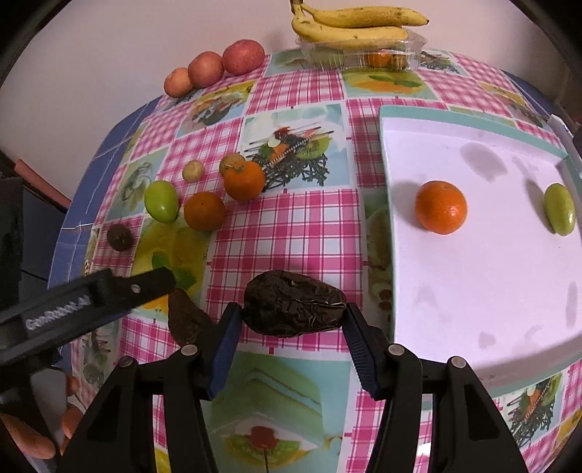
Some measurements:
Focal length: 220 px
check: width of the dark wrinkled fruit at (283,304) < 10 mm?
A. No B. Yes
A. No
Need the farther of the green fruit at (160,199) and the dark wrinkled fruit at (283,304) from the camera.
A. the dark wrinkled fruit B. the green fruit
B. the green fruit
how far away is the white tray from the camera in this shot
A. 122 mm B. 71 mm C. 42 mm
A. 122 mm
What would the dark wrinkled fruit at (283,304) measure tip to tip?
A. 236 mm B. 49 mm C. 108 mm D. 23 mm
B. 49 mm
